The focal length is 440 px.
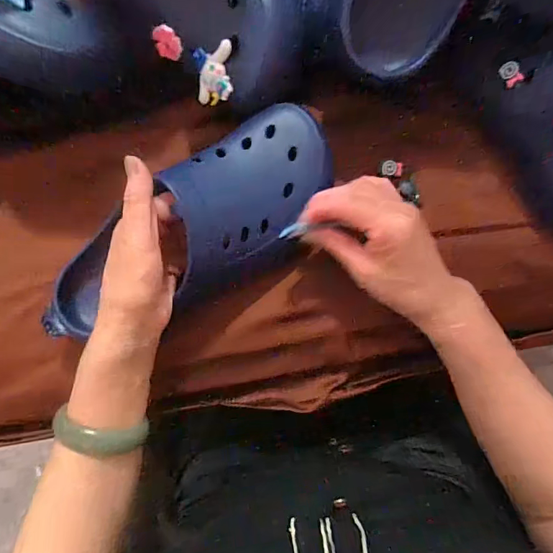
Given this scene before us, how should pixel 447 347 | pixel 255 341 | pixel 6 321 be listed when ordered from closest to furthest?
pixel 447 347 < pixel 255 341 < pixel 6 321

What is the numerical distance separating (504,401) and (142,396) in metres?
0.268

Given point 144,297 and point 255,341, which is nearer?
point 144,297

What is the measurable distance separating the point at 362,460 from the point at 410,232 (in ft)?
0.711

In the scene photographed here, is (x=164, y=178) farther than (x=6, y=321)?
No

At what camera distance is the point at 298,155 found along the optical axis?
353 mm

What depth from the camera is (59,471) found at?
1.001 feet

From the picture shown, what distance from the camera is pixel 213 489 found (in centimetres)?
43.1

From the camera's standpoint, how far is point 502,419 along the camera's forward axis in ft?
1.046

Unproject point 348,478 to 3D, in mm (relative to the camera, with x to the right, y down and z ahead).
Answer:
(64, 181, 388)

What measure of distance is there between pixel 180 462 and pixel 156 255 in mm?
257

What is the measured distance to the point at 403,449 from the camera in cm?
37.5

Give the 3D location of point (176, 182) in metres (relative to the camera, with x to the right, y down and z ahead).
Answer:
(-0.071, -0.067, 0.311)

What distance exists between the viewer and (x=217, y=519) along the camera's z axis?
415mm

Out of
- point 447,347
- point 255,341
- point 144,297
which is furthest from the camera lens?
point 255,341

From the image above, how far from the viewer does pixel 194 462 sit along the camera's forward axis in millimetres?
448

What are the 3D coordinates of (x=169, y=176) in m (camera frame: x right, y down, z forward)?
(-0.076, -0.071, 0.308)

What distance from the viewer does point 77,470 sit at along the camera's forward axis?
30.9 cm

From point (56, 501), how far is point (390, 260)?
28.6 centimetres

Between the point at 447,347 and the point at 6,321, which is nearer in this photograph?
the point at 447,347

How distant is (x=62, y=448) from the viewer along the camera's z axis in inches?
12.13

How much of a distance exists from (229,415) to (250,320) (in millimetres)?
135

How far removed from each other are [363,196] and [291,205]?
62mm
